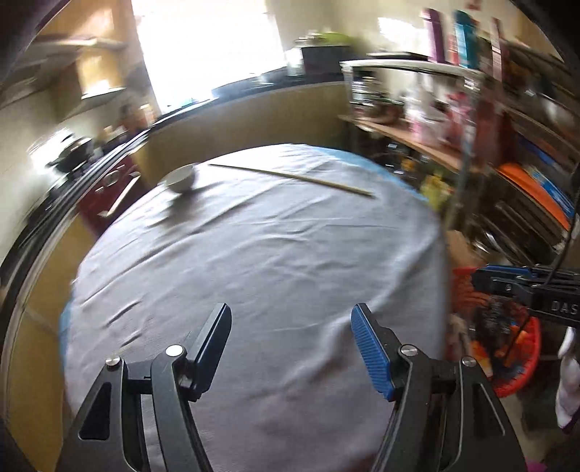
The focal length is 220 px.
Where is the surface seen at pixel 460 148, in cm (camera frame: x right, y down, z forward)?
(57.2, -33.9, 52.4)

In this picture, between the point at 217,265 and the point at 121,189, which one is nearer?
the point at 217,265

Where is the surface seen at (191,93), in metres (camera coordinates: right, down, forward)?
(-0.910, -1.452, 1.546)

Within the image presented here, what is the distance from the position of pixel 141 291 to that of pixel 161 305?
71 mm

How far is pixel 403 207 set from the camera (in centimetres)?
35.5

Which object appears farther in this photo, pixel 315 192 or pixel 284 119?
pixel 284 119

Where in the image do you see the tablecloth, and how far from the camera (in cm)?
(254, 272), 32.6 cm

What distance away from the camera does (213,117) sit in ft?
4.165

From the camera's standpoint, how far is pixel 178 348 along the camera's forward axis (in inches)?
2.83

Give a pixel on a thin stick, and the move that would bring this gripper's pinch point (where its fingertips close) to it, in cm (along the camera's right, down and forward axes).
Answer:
(290,176), offset (0.3, -20.9, 38.1)

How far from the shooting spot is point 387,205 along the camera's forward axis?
376 mm

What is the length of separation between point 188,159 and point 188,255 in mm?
1335

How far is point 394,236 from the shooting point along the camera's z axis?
0.325 m

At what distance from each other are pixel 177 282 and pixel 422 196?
1.552 feet

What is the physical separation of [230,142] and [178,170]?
0.980 metres

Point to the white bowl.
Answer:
[181,178]

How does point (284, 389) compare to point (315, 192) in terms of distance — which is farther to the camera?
point (315, 192)

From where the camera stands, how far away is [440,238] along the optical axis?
29.0 cm

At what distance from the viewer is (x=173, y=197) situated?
0.569m

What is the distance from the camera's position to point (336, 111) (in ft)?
4.552
